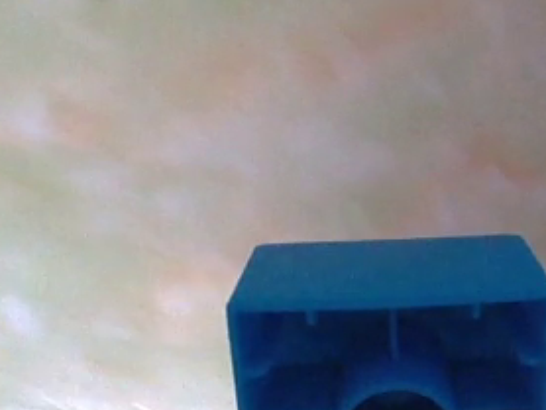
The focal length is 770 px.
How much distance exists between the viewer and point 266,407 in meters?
0.077

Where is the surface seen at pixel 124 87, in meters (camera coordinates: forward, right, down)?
(0.151, -0.028, -0.022)

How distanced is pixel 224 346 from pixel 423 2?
0.077 metres

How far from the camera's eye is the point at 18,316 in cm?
16.2

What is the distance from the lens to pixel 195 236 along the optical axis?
0.153m

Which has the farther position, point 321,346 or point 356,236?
point 356,236

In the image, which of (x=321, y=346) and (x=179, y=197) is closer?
(x=321, y=346)

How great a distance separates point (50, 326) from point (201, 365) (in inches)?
1.25

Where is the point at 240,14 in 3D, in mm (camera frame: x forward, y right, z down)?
(145, -6, -35)

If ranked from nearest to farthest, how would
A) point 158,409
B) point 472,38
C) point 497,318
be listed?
point 497,318, point 472,38, point 158,409

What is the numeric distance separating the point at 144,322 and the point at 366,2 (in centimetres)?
7.6

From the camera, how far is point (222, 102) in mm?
148

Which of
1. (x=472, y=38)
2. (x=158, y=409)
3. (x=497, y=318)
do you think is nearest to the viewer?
(x=497, y=318)

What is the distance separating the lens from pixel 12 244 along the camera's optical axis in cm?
16.0

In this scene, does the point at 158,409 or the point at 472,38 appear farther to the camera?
the point at 158,409

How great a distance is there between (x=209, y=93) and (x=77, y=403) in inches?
2.72

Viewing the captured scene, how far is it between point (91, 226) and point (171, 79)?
0.033 meters

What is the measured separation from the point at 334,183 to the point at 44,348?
0.224 feet

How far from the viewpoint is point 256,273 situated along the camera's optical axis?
0.081 metres

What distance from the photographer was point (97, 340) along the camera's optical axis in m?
0.160

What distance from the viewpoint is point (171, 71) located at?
14.9cm

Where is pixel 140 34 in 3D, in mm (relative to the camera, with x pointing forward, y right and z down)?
(149, -25, -32)

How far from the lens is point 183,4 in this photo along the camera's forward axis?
14.7 cm
